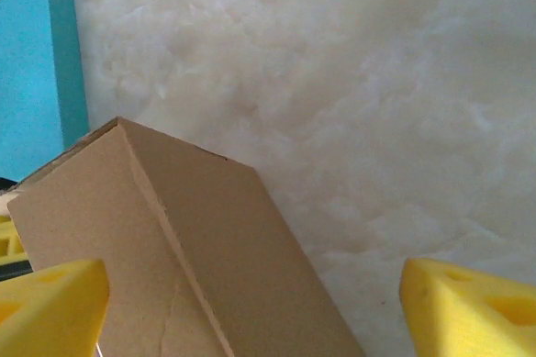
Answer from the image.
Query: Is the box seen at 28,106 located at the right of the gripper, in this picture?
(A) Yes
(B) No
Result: (B) No
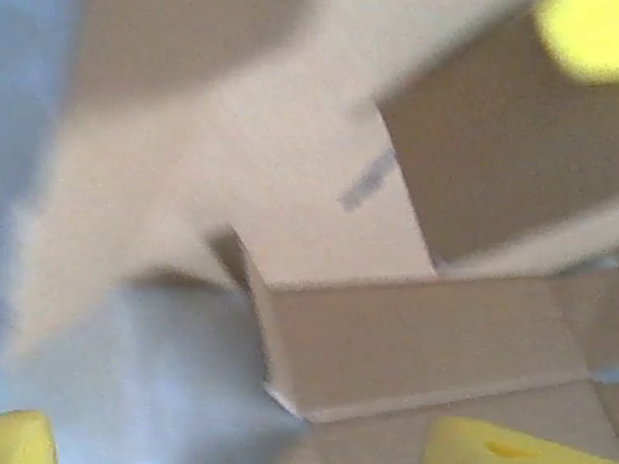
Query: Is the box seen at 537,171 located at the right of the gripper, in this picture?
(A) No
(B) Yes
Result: (B) Yes
